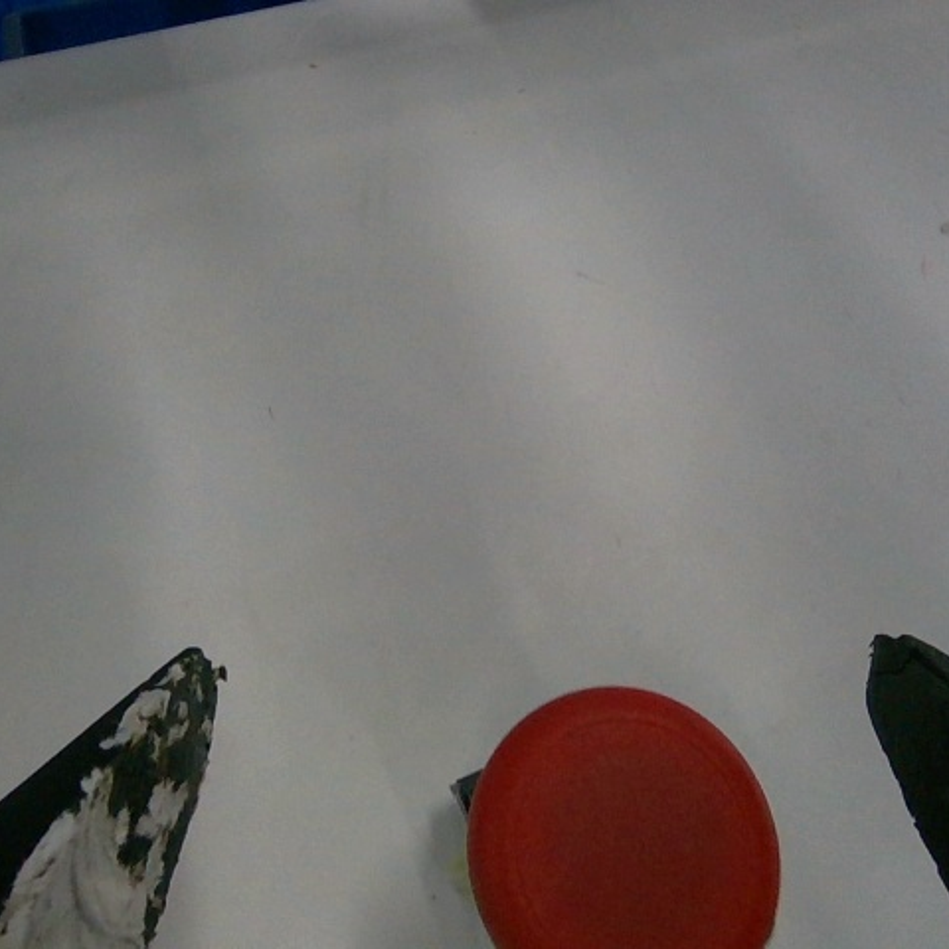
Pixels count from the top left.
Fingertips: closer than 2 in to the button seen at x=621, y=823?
Yes.
